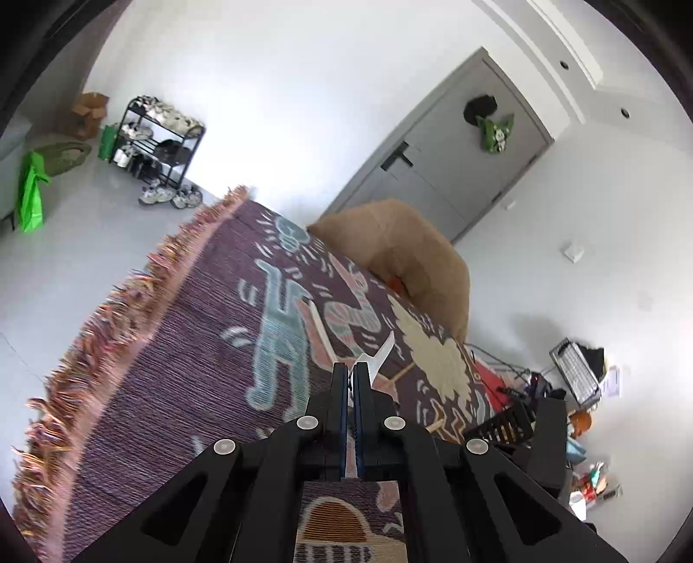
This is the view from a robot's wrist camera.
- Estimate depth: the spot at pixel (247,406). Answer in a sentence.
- The distance between the lens and the spot at pixel (247,406) is 21.3 cm.
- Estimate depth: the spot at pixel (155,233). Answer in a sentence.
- The distance between the lens and the spot at pixel (155,233) is 112.2 cm.
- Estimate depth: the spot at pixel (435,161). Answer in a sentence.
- The distance between the lens and the spot at pixel (435,161) is 149.5 cm.
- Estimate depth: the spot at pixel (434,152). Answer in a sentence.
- The distance between the lens and the spot at pixel (434,152) is 145.6 cm.
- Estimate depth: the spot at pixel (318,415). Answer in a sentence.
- The distance between the lens and the spot at pixel (318,415) is 8.7 cm.
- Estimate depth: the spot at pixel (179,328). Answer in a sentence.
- The distance between the lens and the spot at pixel (179,328) is 21.4 cm.
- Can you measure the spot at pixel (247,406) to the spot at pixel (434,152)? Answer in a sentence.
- Between the spot at pixel (247,406) and the spot at pixel (434,152), the distance is 174.6 cm.
